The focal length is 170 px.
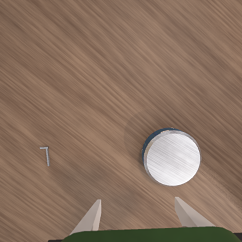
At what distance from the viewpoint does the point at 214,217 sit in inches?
11.33

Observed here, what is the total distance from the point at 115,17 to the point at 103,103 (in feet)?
0.419

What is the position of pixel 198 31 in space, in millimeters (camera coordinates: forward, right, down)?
(254, 117, -136)

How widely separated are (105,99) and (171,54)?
0.405 feet

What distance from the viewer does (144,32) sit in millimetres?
256

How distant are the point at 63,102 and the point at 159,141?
0.159m

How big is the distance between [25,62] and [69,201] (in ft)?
0.762

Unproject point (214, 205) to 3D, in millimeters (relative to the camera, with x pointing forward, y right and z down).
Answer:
(286, 161, 145)

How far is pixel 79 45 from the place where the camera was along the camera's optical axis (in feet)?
0.851

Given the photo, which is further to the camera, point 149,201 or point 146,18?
point 149,201

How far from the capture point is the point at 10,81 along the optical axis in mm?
267

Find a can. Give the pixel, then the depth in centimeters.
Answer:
(171, 157), 24.1 centimeters

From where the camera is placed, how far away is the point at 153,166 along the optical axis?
243 millimetres

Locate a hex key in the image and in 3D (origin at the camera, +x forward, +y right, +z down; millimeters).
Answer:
(47,154), at (275, -116, 53)

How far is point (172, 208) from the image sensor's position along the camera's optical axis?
287mm

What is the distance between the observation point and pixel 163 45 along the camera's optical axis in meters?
0.258

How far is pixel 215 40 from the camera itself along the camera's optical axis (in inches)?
10.06
